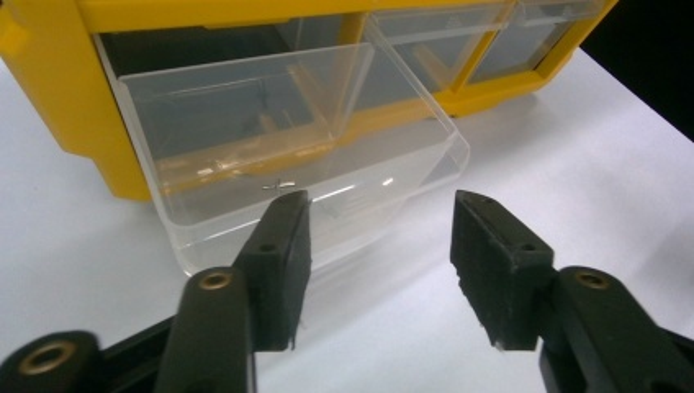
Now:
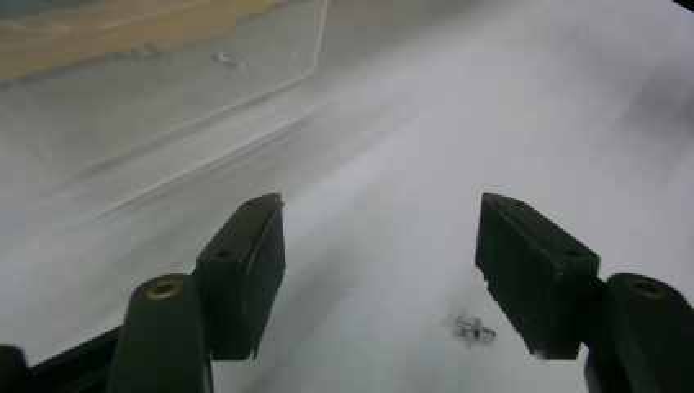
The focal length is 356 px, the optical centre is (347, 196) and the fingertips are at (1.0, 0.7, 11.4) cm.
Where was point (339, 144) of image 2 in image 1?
[396, 272]
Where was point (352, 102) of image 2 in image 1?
[411, 233]
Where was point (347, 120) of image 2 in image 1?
[405, 249]
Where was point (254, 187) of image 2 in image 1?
[327, 304]
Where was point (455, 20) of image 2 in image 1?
[505, 158]
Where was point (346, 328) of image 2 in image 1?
out of view
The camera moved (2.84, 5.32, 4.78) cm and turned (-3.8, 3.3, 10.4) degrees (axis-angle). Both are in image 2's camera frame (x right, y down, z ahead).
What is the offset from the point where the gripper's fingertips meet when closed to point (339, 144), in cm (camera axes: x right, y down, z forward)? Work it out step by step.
Same point in image 1: (396, 272)
Lens distortion: small
With the camera's turn undone = (396, 272) rotated by (3.8, -3.3, -10.4) degrees = (385, 239)
Shift in y = 239 - 144 = 95 px
Pixels from centre = 239 - 196 = 43 px
Depth = (focal length × move down - pixels from centre × move ahead) / shift = (356 × 5.32 - 43 × 4.78) / 95 = (1893.92 - 205.54) / 95 = 1688.38 / 95 = 17.8 cm
Right of the camera = (x - centre x) × depth / focal length = (339 - 347) × 17.8 / 356 = -0.4 cm
Down from the camera = (y - centre y) × depth / focal length = (144 - 196) × 17.8 / 356 = -2.6 cm
From the fingertips = (right, down, depth) - fingertips = (-0.4, -2.6, 17.8) - (1.0, 0.7, 11.4) = (-1.4, -3.3, 6.4) cm
Would the fingertips close on that exact spot? no
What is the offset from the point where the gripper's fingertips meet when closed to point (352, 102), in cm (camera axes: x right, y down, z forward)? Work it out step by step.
Same point in image 1: (411, 233)
Lens distortion: small
With the camera's turn undone = (411, 233) rotated by (3.8, -3.3, -10.4) degrees = (393, 199)
Shift in y = 199 - 102 = 97 px
Pixels from centre = 199 - 196 = 3 px
Depth = (focal length × move down - pixels from centre × move ahead) / shift = (356 × 5.32 - 3 × 4.78) / 97 = (1893.92 - 14.34) / 97 = 1879.58 / 97 = 19.4 cm
Right of the camera = (x - centre x) × depth / focal length = (352 - 347) × 19.4 / 356 = 0.3 cm
Down from the camera = (y - centre y) × depth / focal length = (102 - 196) × 19.4 / 356 = -5.1 cm
From the fingertips = (right, down, depth) - fingertips = (0.3, -5.1, 19.4) - (1.0, 0.7, 11.4) = (-0.7, -5.8, 8.0) cm
Would the fingertips close on that exact spot? no
